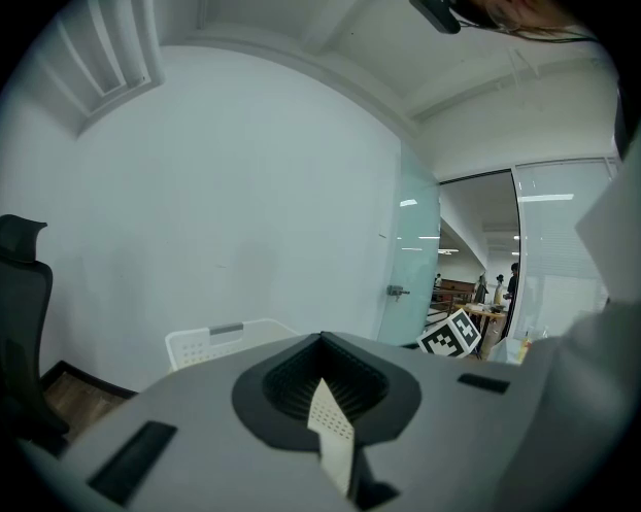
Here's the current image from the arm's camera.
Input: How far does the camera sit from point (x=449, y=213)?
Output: 2300 mm
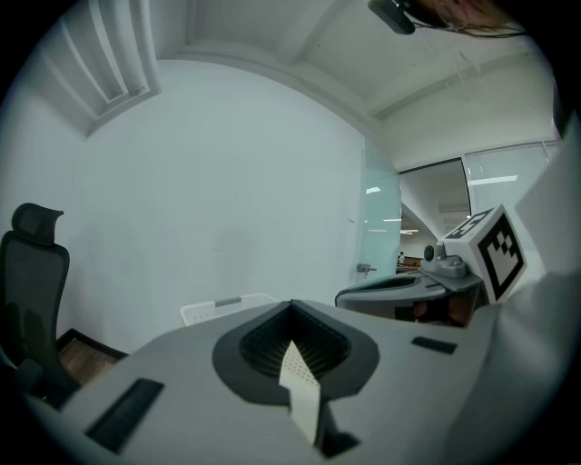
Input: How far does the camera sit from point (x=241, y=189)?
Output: 793 mm
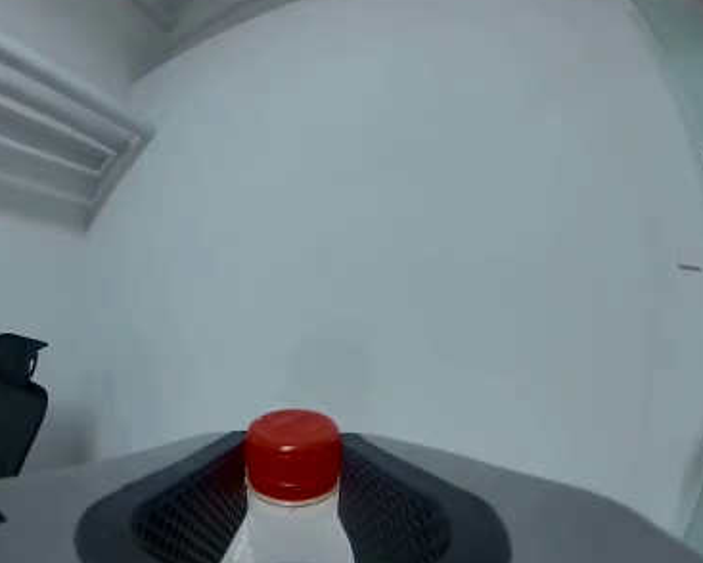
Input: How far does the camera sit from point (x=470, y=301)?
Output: 665 mm
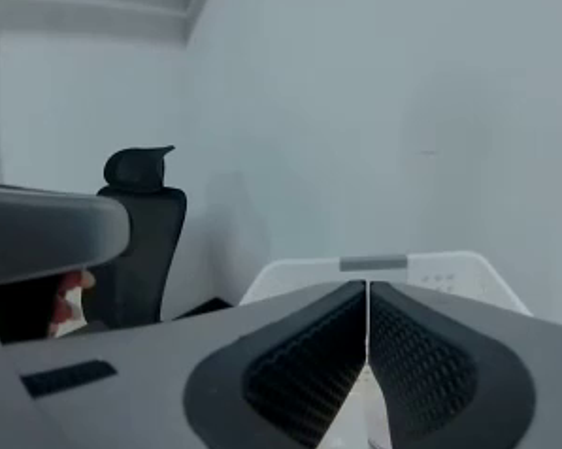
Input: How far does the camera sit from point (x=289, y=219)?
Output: 1165 mm
